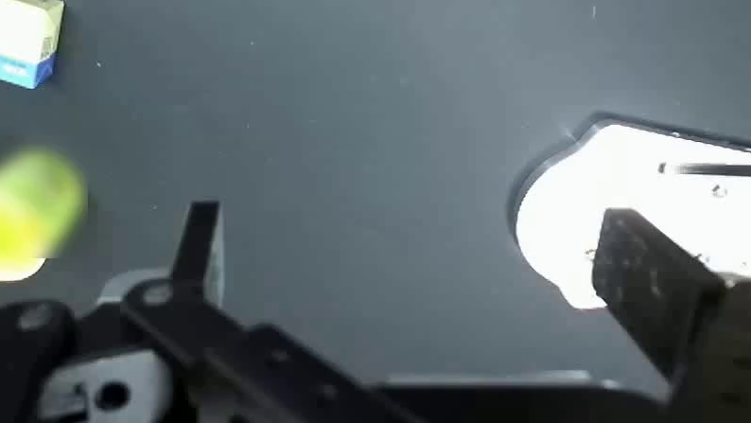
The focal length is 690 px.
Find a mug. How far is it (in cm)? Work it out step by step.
Location: (16, 217)
Edges: (0, 165), (29, 275)
Apparent size = sqrt((29 - 0)**2 + (275 - 165)**2) = 114 px
Real size ~ 10.5 cm
Distance = focal length * real size / apparent size = 690 * 10.5 / 114 = 63.6 cm
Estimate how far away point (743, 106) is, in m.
0.614
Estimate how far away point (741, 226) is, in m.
0.636
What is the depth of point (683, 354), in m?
0.126
